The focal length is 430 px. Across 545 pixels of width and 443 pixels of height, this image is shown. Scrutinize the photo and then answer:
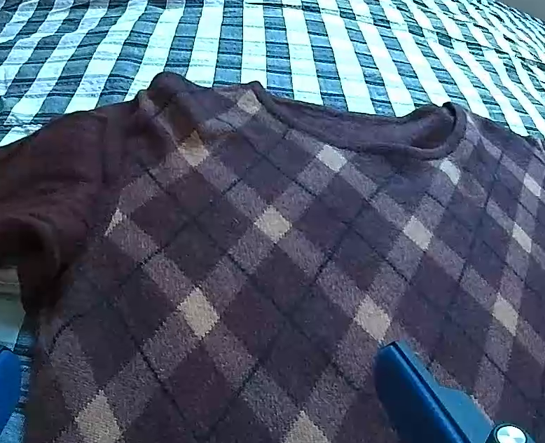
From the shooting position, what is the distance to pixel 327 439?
167mm

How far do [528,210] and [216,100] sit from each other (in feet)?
0.836

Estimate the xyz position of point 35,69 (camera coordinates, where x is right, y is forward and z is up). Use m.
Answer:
(-0.209, 0.332, 0.141)

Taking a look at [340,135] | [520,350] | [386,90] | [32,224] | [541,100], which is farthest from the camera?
[541,100]

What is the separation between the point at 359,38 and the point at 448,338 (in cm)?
34.9

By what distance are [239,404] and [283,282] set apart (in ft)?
0.227

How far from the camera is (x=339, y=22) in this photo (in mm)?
460

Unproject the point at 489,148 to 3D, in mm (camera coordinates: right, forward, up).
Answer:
(186, 331, 61)

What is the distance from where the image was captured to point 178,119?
282 mm

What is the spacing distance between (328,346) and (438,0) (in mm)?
615

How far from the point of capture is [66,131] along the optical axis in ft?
0.790

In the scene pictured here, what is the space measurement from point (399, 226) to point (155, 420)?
7.04 inches

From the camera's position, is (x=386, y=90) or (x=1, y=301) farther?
(x=386, y=90)

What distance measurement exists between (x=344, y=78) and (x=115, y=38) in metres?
0.222

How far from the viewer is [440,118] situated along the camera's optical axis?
0.338 meters

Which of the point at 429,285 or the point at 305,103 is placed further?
the point at 305,103

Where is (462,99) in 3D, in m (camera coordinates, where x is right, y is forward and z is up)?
(0.196, 0.397, 0.121)

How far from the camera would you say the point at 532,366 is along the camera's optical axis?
20.5 cm

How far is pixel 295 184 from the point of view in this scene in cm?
27.0

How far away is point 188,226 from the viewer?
233mm

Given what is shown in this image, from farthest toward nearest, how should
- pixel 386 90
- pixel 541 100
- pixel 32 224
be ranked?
1. pixel 541 100
2. pixel 386 90
3. pixel 32 224

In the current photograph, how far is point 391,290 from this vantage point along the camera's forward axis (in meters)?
0.227

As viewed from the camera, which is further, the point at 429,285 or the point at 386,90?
the point at 386,90
